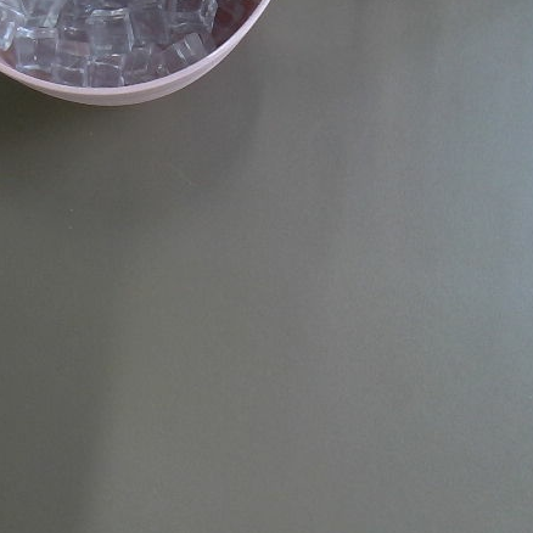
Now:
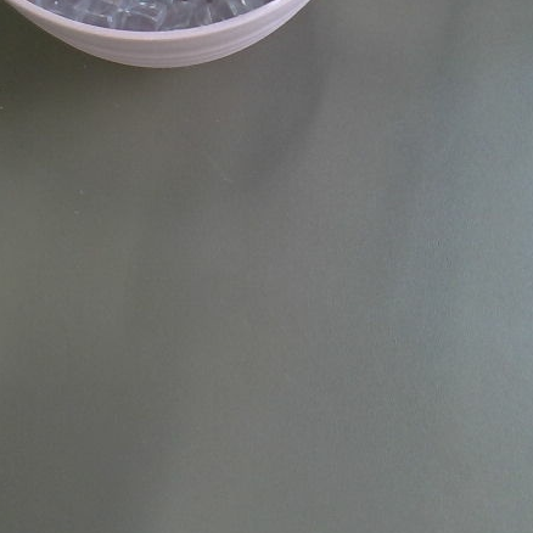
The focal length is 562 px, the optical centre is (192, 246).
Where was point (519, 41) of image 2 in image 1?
[412, 42]
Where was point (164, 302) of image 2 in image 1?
[154, 291]
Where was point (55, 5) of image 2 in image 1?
[34, 60]
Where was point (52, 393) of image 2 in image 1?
[73, 378]
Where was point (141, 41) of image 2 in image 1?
[114, 94]
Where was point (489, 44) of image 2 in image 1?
[389, 47]
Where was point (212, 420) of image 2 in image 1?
[205, 380]
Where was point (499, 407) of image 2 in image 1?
[426, 337]
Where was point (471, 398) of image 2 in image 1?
[404, 333]
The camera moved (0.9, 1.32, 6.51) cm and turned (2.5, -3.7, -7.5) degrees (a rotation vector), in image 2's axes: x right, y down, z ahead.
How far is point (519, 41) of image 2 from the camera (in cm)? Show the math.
Same point in image 1: (412, 42)
Lens distortion: small
Without the rotation = (412, 42) rotated by (-2.5, 3.7, 7.5) degrees = (475, 97)
Shift in y = 97 - 41 = 56 px
Pixels from centre = 97 - 246 = -149 px
Depth = (focal length · move down - pixels from centre · move ahead) / shift = (562 · 1.32 - (-149) · 6.51) / 56 = (741.84 - (-969.99)) / 56 = 1711.83 / 56 = 30.6 cm
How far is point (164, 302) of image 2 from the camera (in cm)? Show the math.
Same point in image 1: (154, 291)
Lens distortion: small
Without the rotation = (154, 291) rotated by (-2.5, 3.7, 7.5) degrees = (183, 313)
Shift in x = 183 - 164 = 19 px
Pixels from centre = 183 - 192 = -9 px
Depth = (focal length · move right - pixels from centre · move ahead) / shift = (562 · 0.9 - (-9) · 6.51) / 19 = (505.8 - (-58.59)) / 19 = 564.39 / 19 = 29.7 cm
